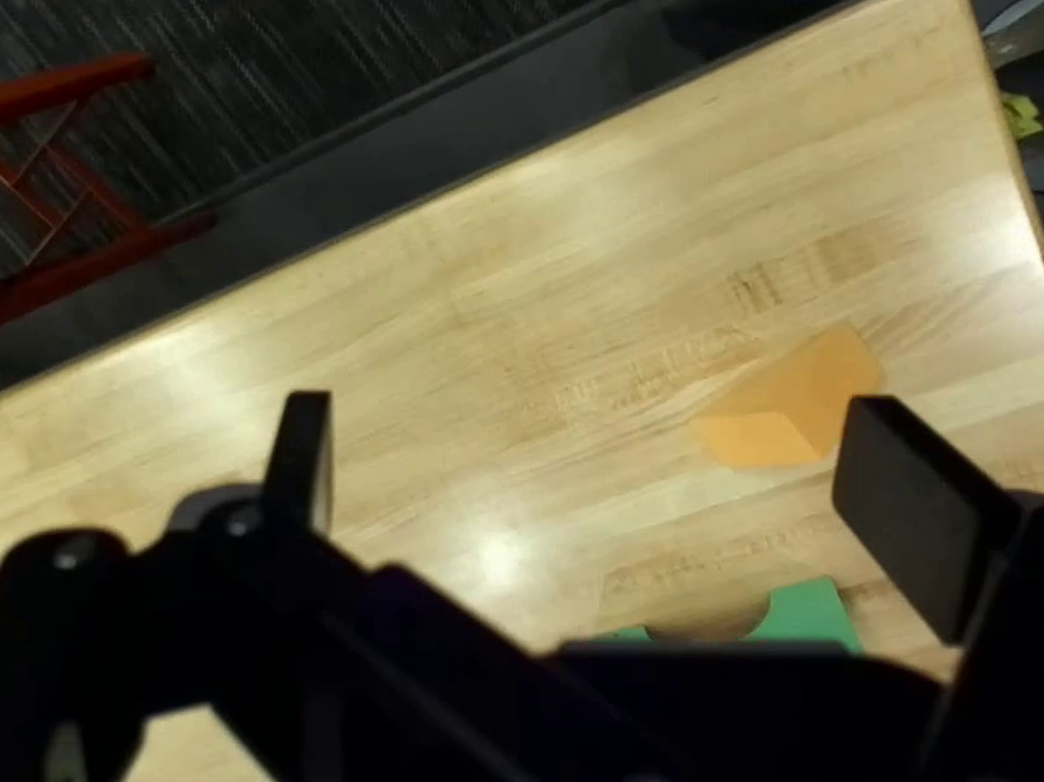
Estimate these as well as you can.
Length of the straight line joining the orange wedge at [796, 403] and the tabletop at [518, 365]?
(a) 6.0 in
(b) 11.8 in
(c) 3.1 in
(a) 6.0 in
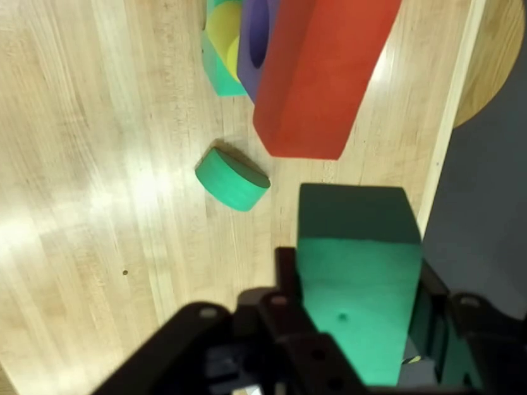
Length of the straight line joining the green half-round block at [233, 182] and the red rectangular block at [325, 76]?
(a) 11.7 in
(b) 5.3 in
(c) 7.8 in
(a) 11.7 in
